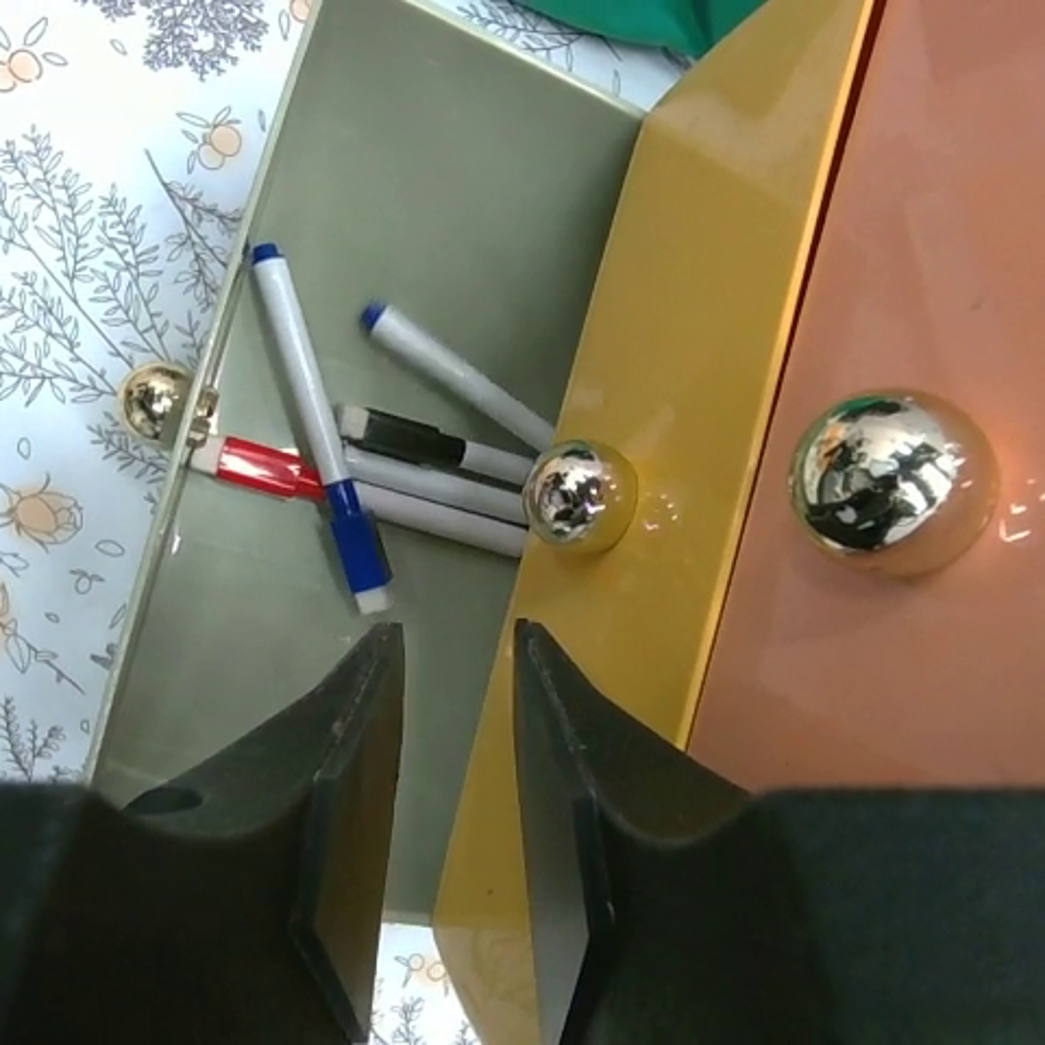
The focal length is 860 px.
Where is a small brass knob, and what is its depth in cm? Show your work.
Position in the image: (891, 480)
Edges: (893, 392), (893, 573)
Apparent size = 573 - 392 = 181 px
Real size ≈ 2.1 cm
Distance = focal length · real size / apparent size = 860 · 2.1 / 181 = 10.0 cm
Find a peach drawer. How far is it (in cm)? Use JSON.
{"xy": [989, 260], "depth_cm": 10.6}
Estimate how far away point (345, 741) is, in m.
0.091
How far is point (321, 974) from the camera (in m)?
0.070
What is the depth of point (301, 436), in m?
0.256
